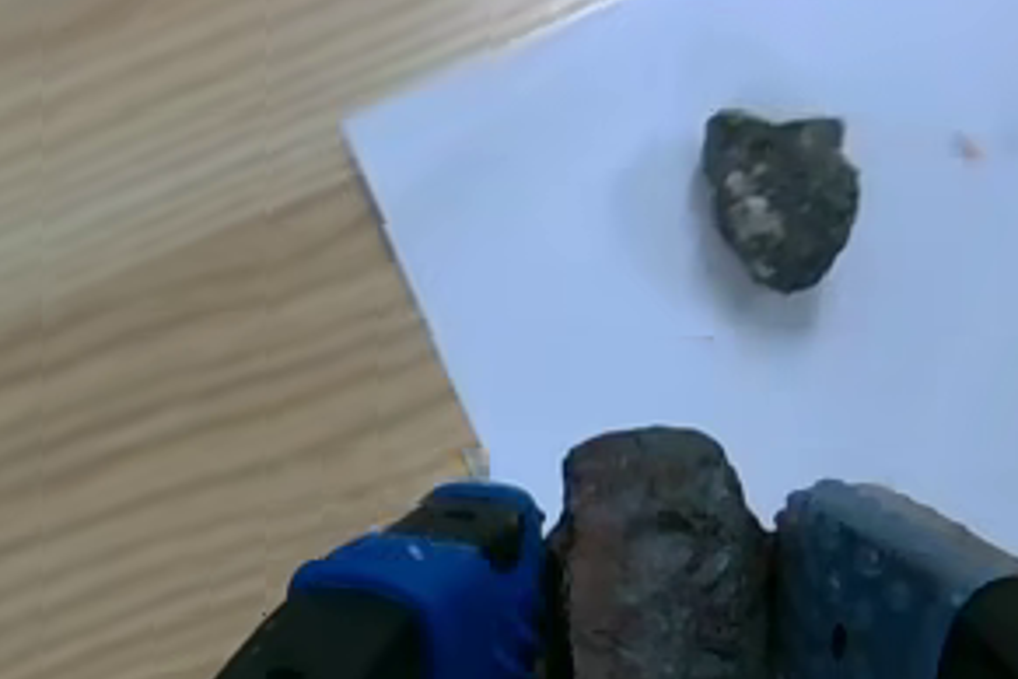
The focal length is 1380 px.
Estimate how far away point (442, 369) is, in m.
0.21
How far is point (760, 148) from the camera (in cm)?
19.6
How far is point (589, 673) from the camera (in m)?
0.13
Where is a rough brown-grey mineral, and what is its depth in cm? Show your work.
Position in the image: (655, 617)
Endpoints: (550, 604), (766, 610)
Size in the image = √((766 - 550)² + (610 - 604)²) = 216 px
Actual size ≈ 2.1 cm
Depth = focal length · actual size / size in the image = 1380 · 2.1 / 216 = 13.4 cm
